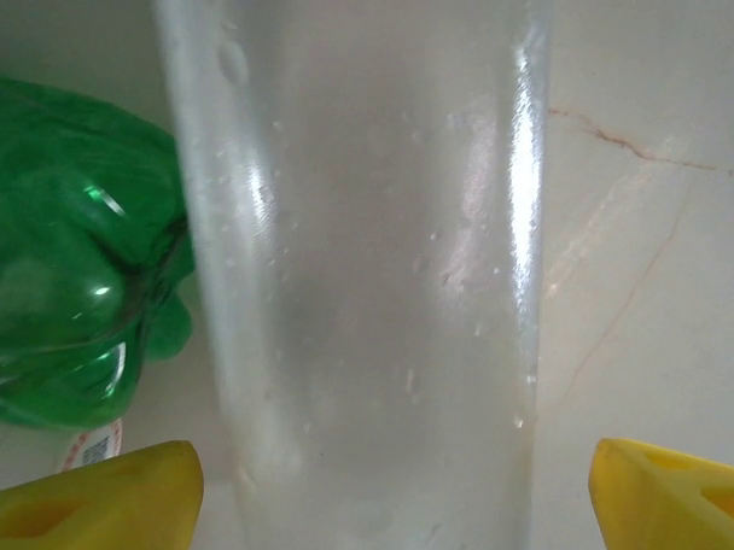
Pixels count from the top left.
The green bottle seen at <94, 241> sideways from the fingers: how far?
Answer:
About 48 millimeters to the left, I think.
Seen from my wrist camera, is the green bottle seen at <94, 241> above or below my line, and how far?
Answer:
Moving 46 millimeters up aligns it.
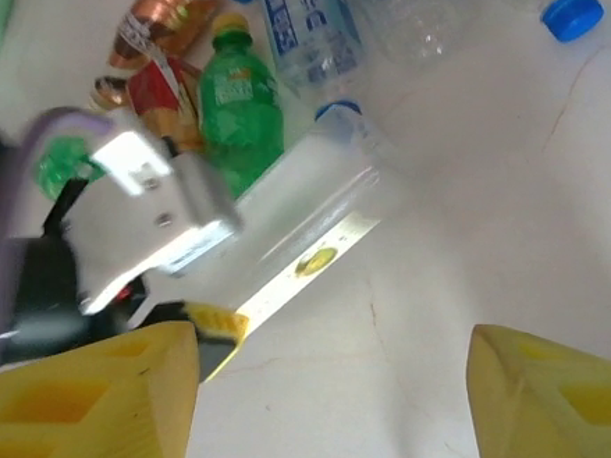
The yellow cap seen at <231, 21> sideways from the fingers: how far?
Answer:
About 79 millimeters to the left, I think.
